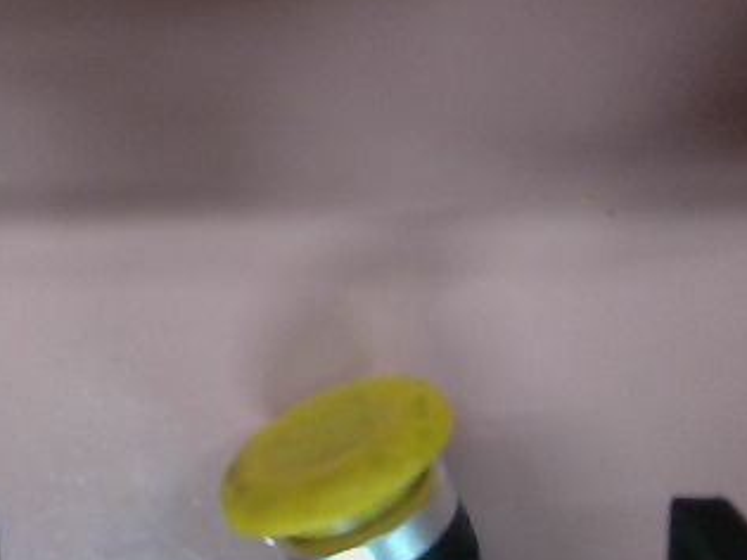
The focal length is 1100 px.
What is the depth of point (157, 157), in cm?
18.8
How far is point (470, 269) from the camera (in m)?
0.186
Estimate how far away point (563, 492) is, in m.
0.190
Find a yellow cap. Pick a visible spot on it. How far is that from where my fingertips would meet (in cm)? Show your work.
Where the fingertips would meet: pixel (326, 530), depth ≈ 16.0 cm
Yellow cap: pixel (337, 461), depth ≈ 16.0 cm
Forward = object depth - fingertip depth = 16.0 - 16.0 = 0.0 cm
Right of the fingertips ≈ 0.2 cm
Down from the fingertips ≈ -1.0 cm
Total distance = √(forward² + right² + down²) = √(0.0² + 0.2² + (-1.0)²) = 1.0 cm
